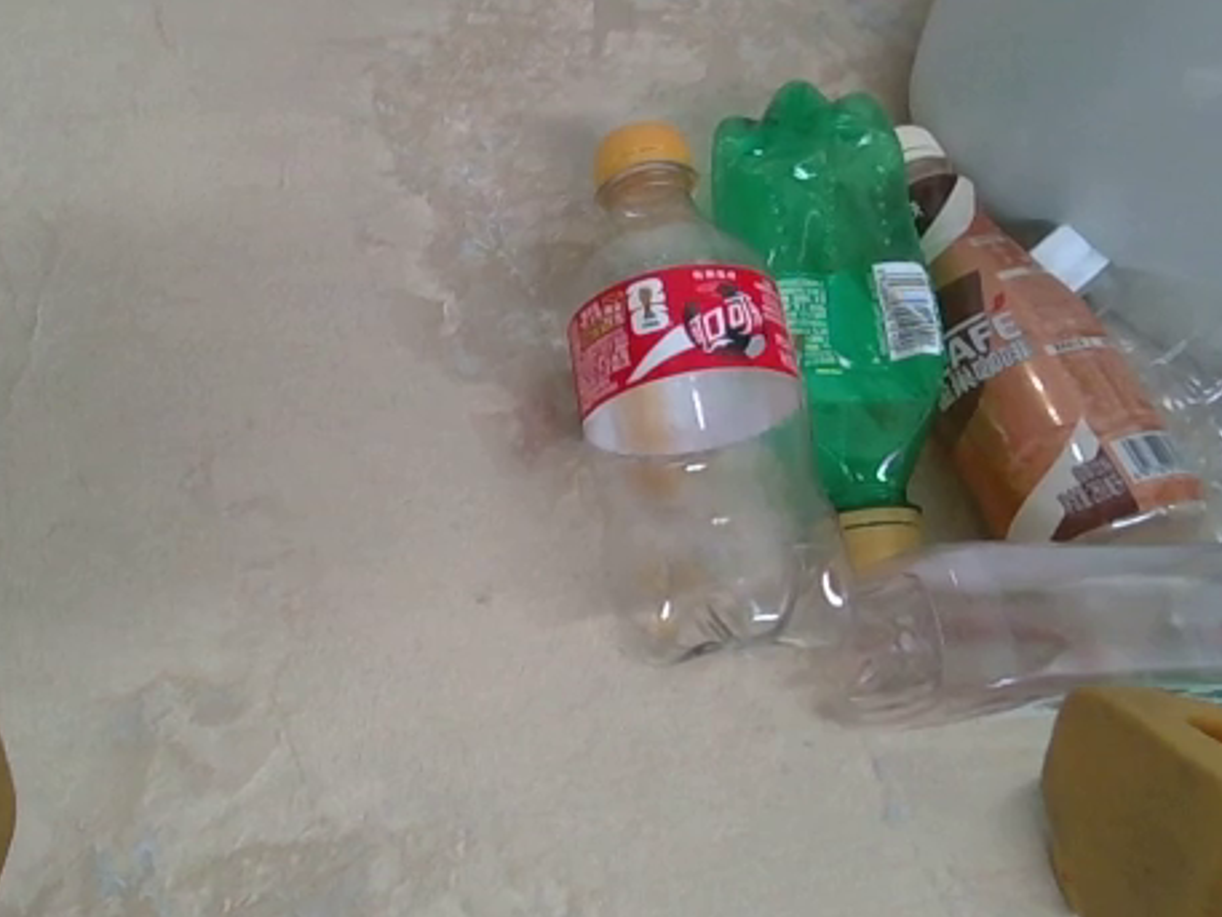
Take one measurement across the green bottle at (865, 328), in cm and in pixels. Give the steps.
True size ≈ 12.4 cm
Opposite edges: (774, 98), (916, 455)
Apparent size = √((916 - 774)² + (455 - 98)²) = 384 px
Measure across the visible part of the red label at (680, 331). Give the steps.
True size ≈ 5.7 cm
Opposite edges: (574, 352), (782, 313)
Apparent size = √((782 - 574)² + (352 - 313)²) = 212 px
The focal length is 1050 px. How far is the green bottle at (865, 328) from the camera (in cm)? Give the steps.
Distance from the camera = focal length · true size / apparent size = 1050 · 12.4 / 384 = 33.9 cm
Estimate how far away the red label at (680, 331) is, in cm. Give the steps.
Distance from the camera = focal length · true size / apparent size = 1050 · 5.7 / 212 = 28.2 cm
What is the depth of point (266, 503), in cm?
27.3
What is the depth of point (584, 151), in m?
0.364
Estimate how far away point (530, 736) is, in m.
0.268
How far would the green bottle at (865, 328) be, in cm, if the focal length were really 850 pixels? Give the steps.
Distance from the camera = focal length · true size / apparent size = 850 · 12.4 / 384 = 27.4 cm
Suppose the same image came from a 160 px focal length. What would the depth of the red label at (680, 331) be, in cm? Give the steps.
Distance from the camera = focal length · true size / apparent size = 160 · 5.7 / 212 = 4.3 cm
